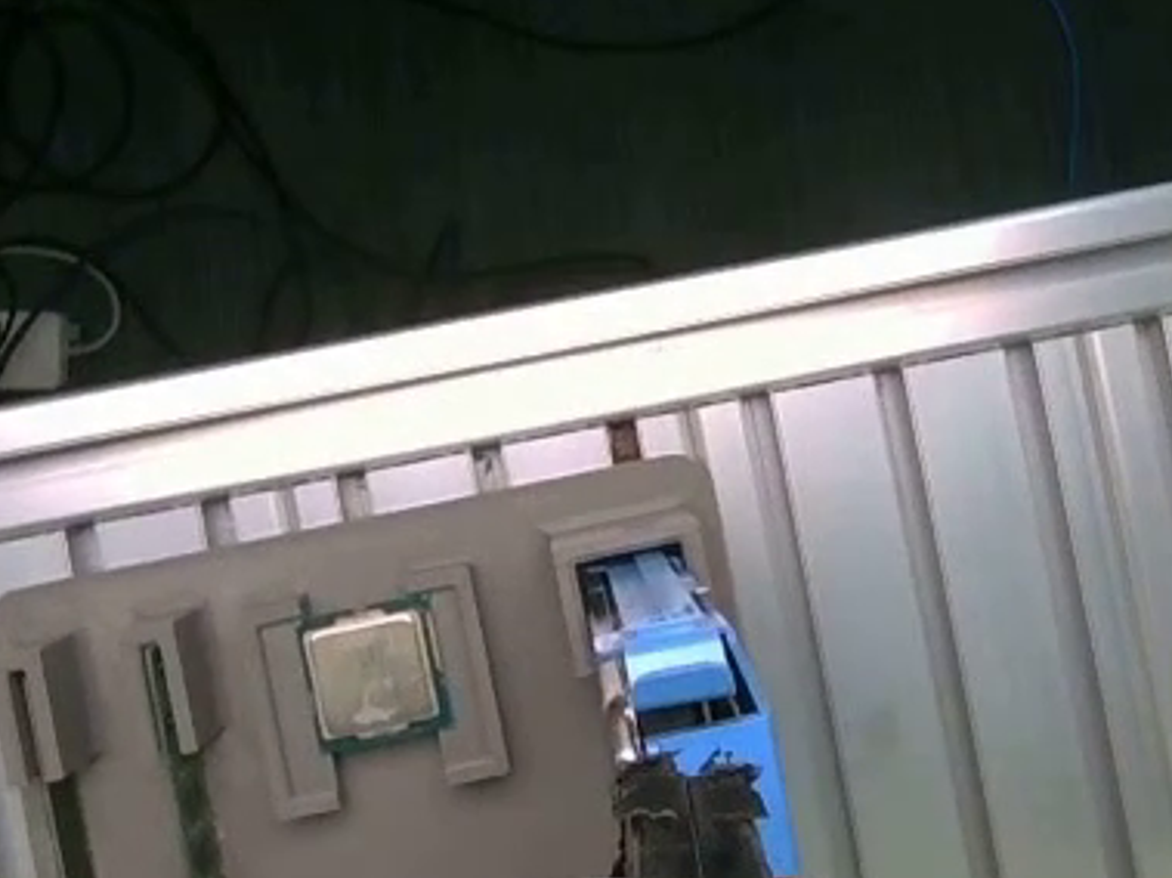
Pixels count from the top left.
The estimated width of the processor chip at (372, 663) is 3.4 cm.
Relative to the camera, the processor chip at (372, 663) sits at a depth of 33.3 cm.
